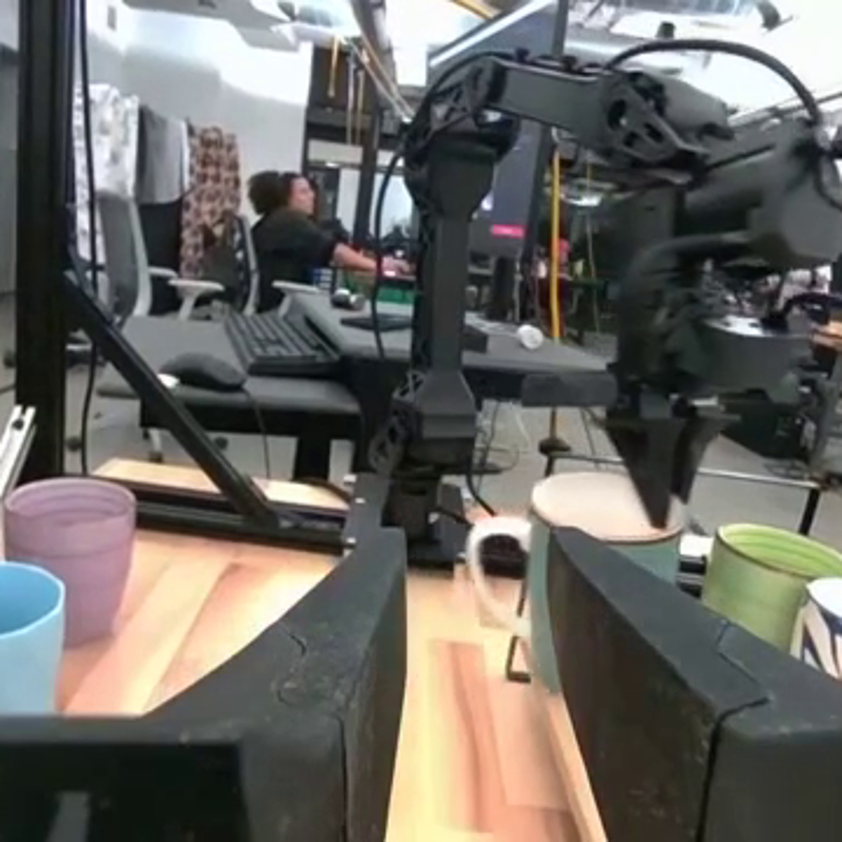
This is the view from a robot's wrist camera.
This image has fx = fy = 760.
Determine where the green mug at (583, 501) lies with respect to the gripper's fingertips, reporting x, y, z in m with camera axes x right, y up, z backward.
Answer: 0.104, -0.034, -0.404
